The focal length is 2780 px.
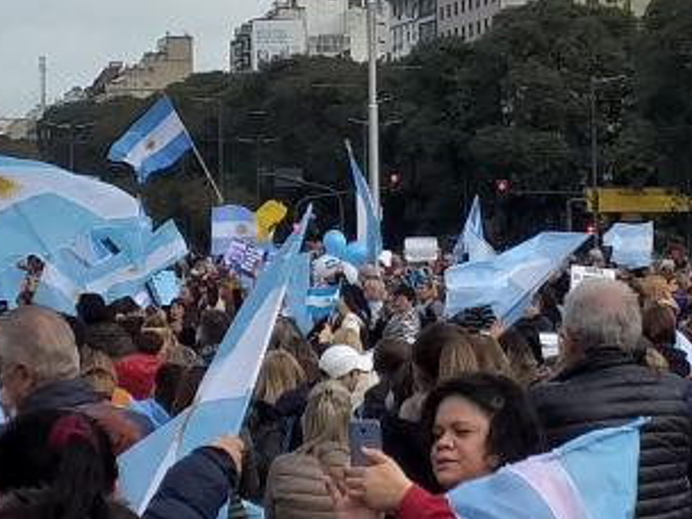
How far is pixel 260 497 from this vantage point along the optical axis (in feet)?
31.2

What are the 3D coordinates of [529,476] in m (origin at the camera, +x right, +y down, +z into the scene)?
(0.37, 0.43, 5.58)

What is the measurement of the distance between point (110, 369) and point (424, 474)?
3.13 meters

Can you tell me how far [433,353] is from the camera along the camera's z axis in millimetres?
8572

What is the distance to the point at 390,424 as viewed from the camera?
344 inches

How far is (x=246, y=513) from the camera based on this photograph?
735 centimetres

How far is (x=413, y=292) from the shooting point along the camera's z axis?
26.0 metres

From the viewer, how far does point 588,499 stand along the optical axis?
564 cm

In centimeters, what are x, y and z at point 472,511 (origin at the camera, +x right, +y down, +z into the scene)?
(25, 50, 552)

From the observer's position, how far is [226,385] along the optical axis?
620 centimetres

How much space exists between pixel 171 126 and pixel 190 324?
5.83 metres

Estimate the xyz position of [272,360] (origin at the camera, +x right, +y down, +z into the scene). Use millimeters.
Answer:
(-277, 380, 10459)

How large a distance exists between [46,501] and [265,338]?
80.5 inches

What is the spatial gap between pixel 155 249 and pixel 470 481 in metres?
13.6

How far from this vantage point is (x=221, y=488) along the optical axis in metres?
5.48

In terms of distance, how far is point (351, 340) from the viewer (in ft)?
50.0
